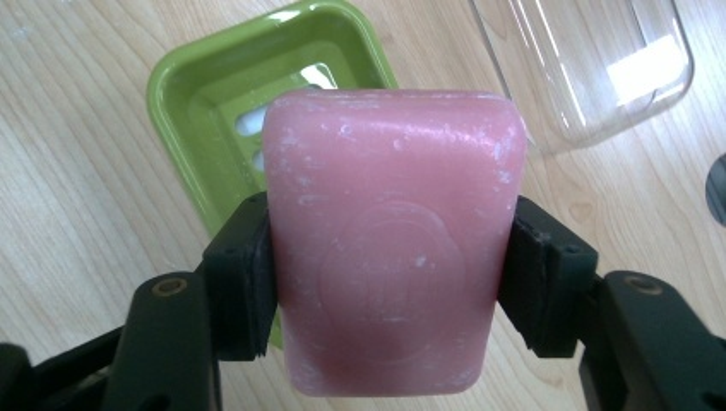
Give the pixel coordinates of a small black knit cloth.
no small black knit cloth in this image
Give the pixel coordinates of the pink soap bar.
(389,257)
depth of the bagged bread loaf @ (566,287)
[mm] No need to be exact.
not found
